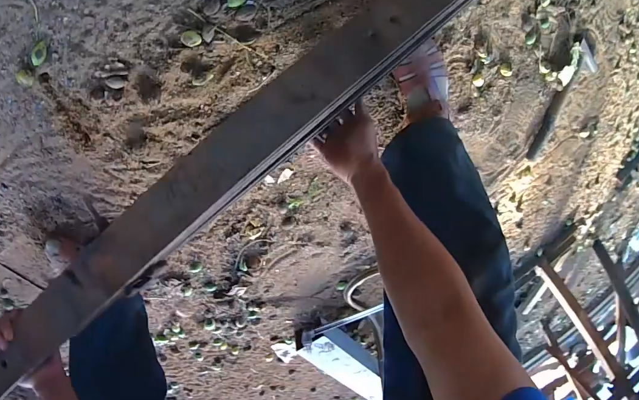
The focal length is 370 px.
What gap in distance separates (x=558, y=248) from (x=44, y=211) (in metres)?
1.685

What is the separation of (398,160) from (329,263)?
37.8 cm

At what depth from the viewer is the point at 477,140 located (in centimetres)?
79.1

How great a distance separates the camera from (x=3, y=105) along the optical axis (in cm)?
43.4

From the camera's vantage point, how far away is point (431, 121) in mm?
604

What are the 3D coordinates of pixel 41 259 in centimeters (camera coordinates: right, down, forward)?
(-60.0, 13.2, 64.1)

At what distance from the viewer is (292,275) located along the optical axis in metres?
0.884

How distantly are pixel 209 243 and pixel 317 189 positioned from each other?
0.819 feet

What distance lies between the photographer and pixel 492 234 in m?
0.460

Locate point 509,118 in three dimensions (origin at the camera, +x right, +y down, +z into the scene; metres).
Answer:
(0.452, -0.186, 0.782)

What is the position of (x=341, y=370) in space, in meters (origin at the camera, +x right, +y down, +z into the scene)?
(0.080, 0.517, 1.059)

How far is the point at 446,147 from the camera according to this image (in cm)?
57.6

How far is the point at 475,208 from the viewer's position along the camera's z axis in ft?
1.648

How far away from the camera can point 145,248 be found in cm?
38.5

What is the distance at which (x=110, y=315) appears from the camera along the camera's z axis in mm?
550
